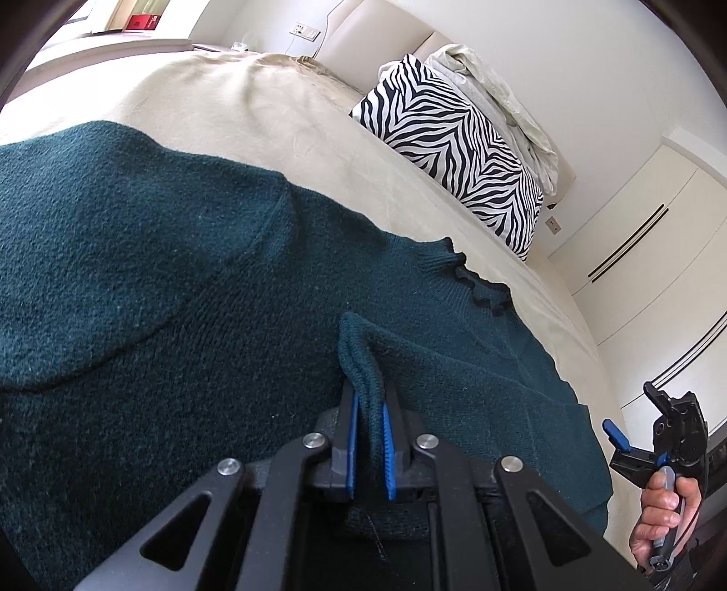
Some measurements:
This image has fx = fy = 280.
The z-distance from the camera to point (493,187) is 59.3 centimetres.
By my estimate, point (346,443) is 7.7 centimetres from the camera.
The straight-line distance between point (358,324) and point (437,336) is 6.9 centimetres.
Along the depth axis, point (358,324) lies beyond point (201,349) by 4.6 centimetres.
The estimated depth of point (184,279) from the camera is 8.2 centimetres.
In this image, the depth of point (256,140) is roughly 18.2 centimetres.
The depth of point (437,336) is 17.3 centimetres.
